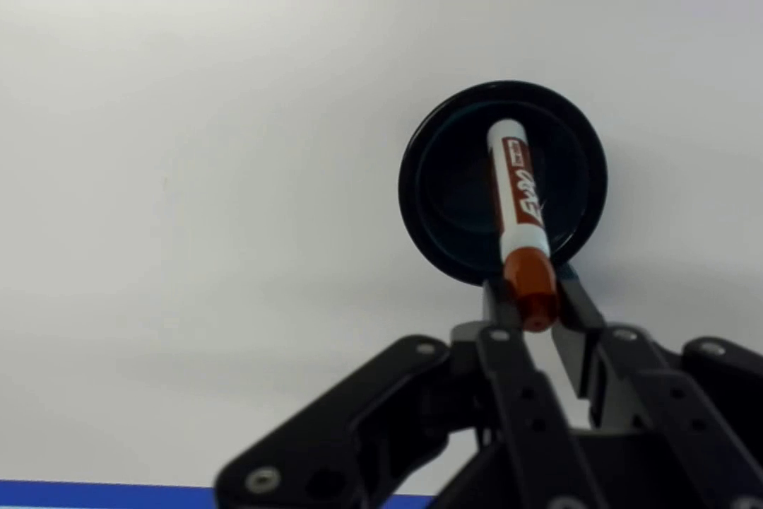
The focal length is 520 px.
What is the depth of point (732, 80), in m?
0.33
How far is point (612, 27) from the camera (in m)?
0.32
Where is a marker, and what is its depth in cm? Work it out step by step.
Pixel: (525, 253)
Endpoints: (499, 229), (542, 221)
Span in the image = √((542 - 499)² + (229 - 221)²) = 44 px
Physical span ≈ 1.6 cm
Depth = focal length · physical span / span in the image = 520 · 1.6 / 44 = 18.9 cm
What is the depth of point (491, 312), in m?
0.15
